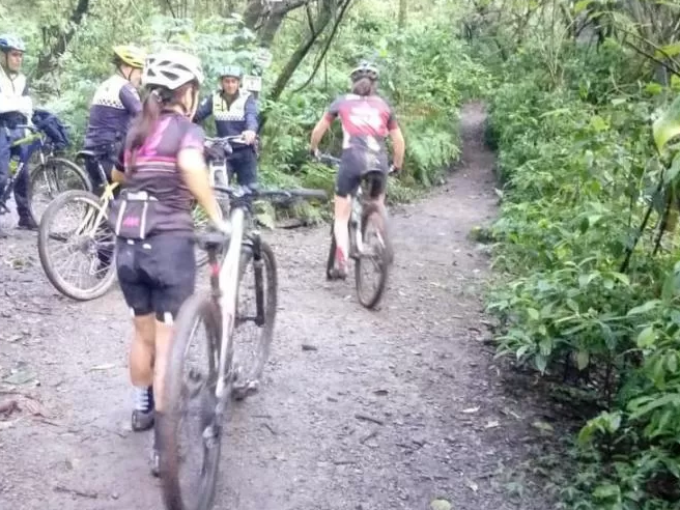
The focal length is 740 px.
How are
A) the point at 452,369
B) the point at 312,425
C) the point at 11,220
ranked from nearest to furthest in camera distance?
the point at 312,425 → the point at 452,369 → the point at 11,220

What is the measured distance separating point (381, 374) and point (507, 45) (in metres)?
14.7

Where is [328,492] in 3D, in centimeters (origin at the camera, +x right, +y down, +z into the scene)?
(-7, 125, 390)

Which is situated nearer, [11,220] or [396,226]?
[11,220]

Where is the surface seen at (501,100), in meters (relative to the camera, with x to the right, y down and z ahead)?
(3.49, -3.38, 16.43)

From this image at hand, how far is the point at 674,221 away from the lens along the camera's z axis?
5.56 m

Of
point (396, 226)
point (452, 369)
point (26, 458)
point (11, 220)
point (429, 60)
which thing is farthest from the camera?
point (429, 60)

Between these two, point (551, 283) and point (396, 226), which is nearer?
point (551, 283)

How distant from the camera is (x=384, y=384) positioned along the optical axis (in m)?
5.35

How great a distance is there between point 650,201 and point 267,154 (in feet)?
21.8

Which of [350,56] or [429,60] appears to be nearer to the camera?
[350,56]

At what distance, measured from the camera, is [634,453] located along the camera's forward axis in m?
4.13

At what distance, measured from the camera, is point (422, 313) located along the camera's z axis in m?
7.08

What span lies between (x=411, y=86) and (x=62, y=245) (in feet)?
33.0

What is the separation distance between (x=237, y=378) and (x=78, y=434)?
101cm

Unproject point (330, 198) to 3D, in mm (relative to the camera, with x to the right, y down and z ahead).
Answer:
(-147, -811, 10625)

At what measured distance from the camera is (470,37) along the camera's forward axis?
19859 mm

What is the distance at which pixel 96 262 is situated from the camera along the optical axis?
640 cm

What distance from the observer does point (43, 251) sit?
5.78 meters

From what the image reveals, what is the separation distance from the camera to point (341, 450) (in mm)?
4357

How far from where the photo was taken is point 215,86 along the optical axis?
9184mm

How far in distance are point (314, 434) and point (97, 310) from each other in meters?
2.54

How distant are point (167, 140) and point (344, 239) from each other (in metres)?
3.70
